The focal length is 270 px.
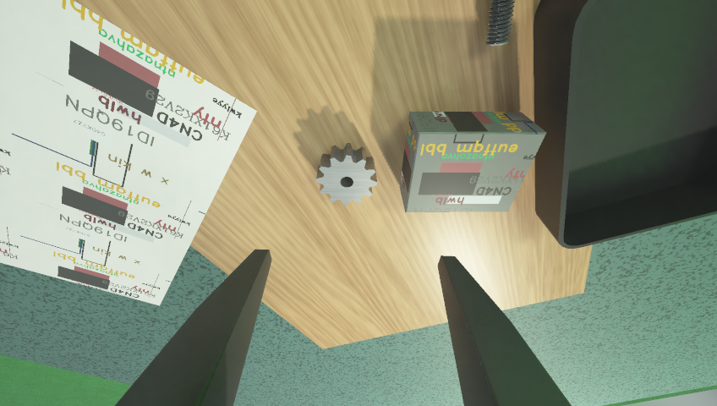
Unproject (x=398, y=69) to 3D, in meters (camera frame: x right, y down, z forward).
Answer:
(0.025, -0.081, 0.166)

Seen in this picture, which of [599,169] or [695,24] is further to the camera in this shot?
[599,169]

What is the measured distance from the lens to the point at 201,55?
15.9cm

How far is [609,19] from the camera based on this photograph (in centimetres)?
14.8

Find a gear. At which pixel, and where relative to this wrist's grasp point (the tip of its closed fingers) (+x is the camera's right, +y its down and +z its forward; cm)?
[347,168], offset (-0.7, -4.6, 7.9)

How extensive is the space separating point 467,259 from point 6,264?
474 mm

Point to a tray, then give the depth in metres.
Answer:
(624,116), 0.184 metres

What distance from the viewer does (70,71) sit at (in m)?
0.162

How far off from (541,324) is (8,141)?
580 millimetres

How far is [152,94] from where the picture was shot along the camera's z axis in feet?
0.563

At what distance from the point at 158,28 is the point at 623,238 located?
0.413 m

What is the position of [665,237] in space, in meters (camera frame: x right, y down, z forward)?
(0.305, 0.034, 0.269)

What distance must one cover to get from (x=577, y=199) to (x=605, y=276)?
0.499 feet

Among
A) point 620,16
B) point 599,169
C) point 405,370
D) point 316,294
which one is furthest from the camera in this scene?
point 405,370

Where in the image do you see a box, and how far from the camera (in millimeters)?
(466, 160), 169 millimeters

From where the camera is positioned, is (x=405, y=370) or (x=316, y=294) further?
(x=405, y=370)

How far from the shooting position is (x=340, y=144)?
197 mm

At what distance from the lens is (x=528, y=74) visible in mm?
169

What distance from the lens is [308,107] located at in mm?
179

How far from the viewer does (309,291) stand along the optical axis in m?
0.318
